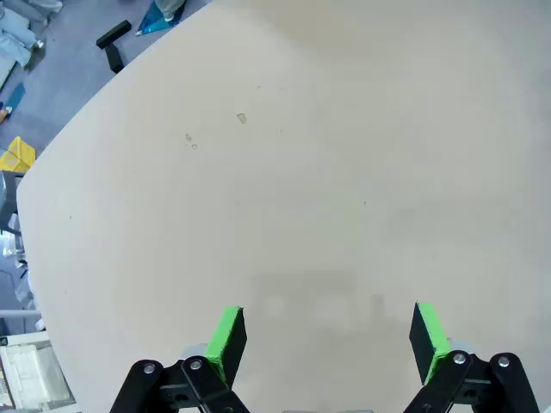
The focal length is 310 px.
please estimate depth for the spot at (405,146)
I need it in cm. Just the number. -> 24.0
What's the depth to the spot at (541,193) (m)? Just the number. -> 0.198
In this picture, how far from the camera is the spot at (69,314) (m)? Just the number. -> 0.313
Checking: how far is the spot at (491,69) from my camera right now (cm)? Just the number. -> 22.5
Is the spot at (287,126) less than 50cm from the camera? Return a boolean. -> true
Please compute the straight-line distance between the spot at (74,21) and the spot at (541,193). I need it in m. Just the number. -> 3.188
